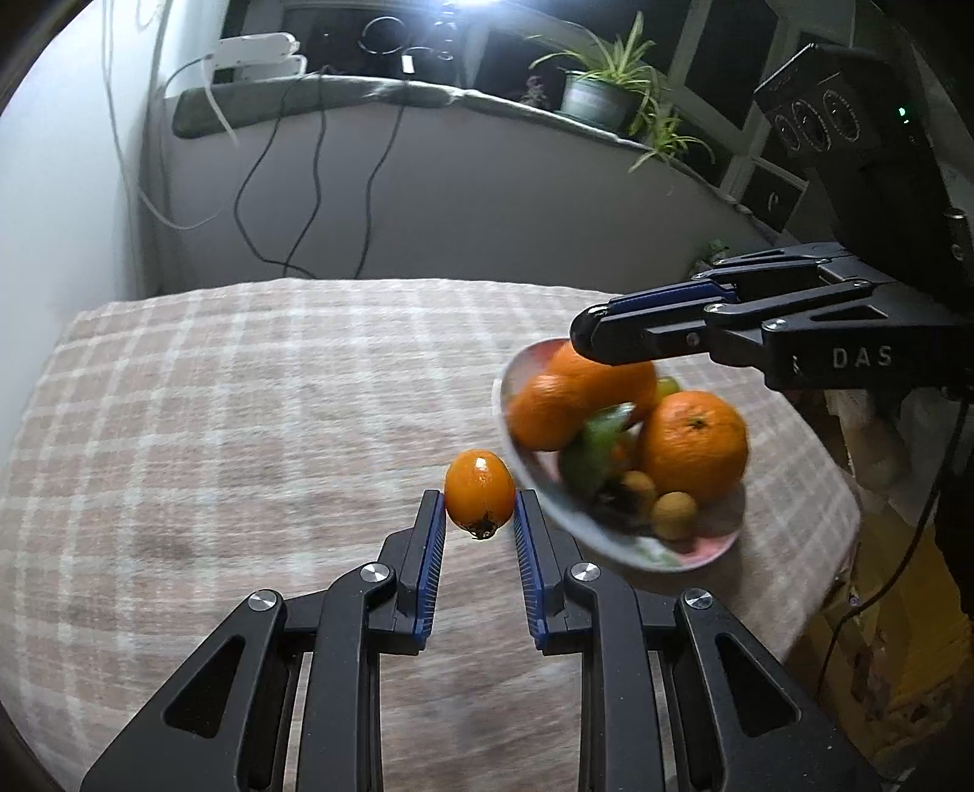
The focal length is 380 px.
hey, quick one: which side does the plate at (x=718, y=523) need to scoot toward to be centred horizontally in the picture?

Left

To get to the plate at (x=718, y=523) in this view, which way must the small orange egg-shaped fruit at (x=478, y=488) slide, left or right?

Right

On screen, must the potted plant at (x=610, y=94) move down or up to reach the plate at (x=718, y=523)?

Down

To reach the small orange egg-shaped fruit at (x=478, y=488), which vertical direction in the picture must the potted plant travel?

Down

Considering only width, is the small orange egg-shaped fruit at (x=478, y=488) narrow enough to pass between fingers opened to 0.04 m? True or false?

True

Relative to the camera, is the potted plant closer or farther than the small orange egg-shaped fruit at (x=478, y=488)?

Farther

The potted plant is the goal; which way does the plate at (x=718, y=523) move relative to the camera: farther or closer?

Farther

